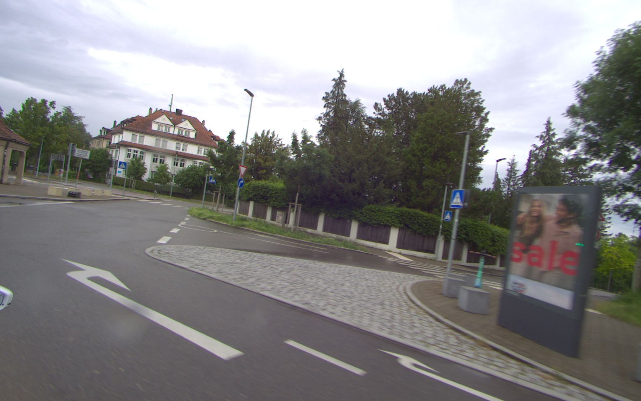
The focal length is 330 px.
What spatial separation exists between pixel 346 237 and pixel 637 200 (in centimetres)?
1536

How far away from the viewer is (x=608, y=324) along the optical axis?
27.0 feet

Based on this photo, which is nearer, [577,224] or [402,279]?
[577,224]

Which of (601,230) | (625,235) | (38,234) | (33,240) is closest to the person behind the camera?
(601,230)

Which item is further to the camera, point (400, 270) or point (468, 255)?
point (468, 255)

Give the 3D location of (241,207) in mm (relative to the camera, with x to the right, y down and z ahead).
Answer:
(-7780, -201, 31826)

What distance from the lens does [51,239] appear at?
7886 mm

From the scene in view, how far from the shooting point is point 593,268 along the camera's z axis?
190 inches

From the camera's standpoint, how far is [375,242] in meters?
22.3

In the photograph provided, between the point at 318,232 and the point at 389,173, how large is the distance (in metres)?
6.74

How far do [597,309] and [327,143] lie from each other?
16943 millimetres

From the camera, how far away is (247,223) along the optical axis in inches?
783

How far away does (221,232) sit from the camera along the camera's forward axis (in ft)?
54.0

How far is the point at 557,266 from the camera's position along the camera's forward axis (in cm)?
526

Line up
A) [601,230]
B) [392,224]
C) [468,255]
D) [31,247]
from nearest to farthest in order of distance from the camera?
[601,230]
[31,247]
[392,224]
[468,255]

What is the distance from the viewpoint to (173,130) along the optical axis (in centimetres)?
6824

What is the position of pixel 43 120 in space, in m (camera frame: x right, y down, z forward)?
(-33.87, -10.38, 40.05)

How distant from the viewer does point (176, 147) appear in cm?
6815

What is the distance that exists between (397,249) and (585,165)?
10.9 m

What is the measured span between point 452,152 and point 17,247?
79.6ft

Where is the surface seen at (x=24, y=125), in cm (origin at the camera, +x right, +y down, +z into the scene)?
(-3546, -966, 3933)

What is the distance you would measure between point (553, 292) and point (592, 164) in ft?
43.3

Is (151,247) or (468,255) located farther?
(468,255)
